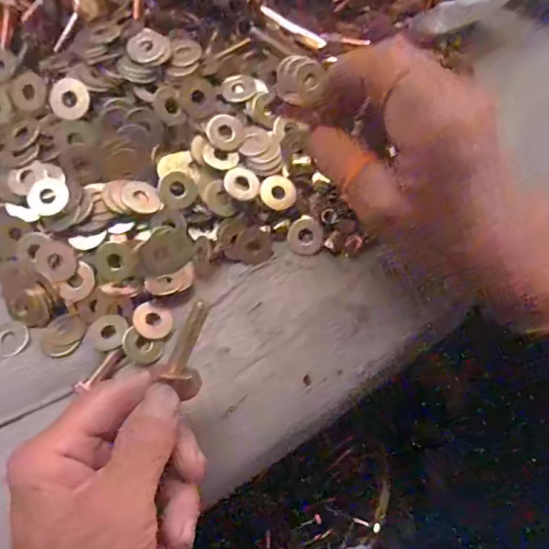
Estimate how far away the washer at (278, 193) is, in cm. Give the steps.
Endpoints: (259, 193), (297, 193)
Actual span ≈ 2.2 cm
Span in the image = 297 - 259 = 38 px
Focal length ≈ 480 px
Distance from the camera = focal length * actual span / span in the image = 480 * 2.2 / 38 = 27.8 cm
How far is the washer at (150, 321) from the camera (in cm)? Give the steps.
Endpoints: (131, 320), (173, 320)
Actual span ≈ 2.2 cm
Span in the image = 173 - 131 = 42 px
Distance from the camera = focal length * actual span / span in the image = 480 * 2.2 / 42 = 25.1 cm
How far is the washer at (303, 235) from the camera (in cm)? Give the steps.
Endpoints: (304, 215), (304, 256)
Actual span ≈ 2.4 cm
Span in the image = 256 - 215 = 41 px
Distance from the camera = focal length * actual span / span in the image = 480 * 2.4 / 41 = 28.1 cm
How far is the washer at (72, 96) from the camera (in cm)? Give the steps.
Endpoints: (68, 76), (68, 120)
Actual span ≈ 2.3 cm
Span in the image = 120 - 76 = 44 px
Distance from the camera = focal length * actual span / span in the image = 480 * 2.3 / 44 = 25.1 cm
